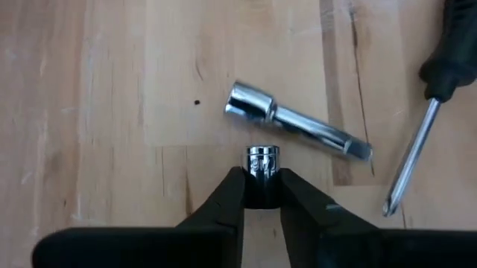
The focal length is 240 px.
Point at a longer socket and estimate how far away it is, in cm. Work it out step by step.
Pixel: (250, 103)
Edge pixels: (229, 96), (370, 147)
Span in pixels = sqrt((370 - 229)^2 + (147 - 96)^2) = 150 px
True span ≈ 6.7 cm
Distance from the camera = focal length * true span / span in pixels = 240 * 6.7 / 150 = 10.7 cm
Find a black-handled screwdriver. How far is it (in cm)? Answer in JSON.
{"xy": [448, 73], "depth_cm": 11.1}
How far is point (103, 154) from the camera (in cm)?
11.0
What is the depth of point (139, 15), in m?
0.119
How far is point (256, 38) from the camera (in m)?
0.122
